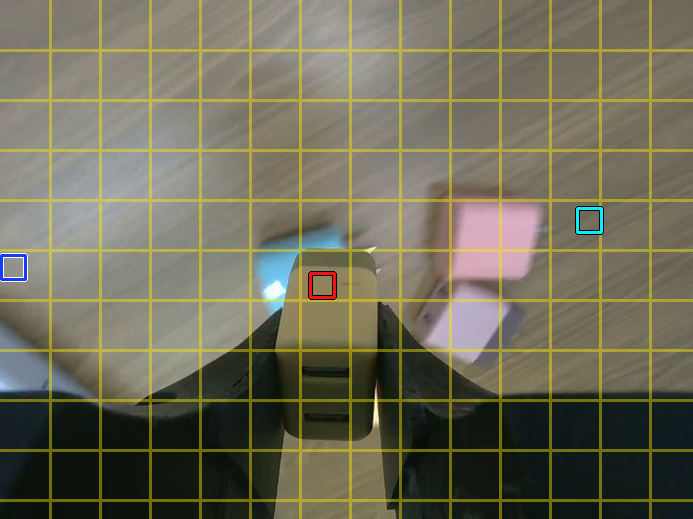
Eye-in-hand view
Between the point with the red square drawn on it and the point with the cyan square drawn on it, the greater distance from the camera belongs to the point with the cyan square drawn on it.
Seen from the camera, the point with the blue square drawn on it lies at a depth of 210 mm.
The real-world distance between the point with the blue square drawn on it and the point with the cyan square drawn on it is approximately 313 mm.
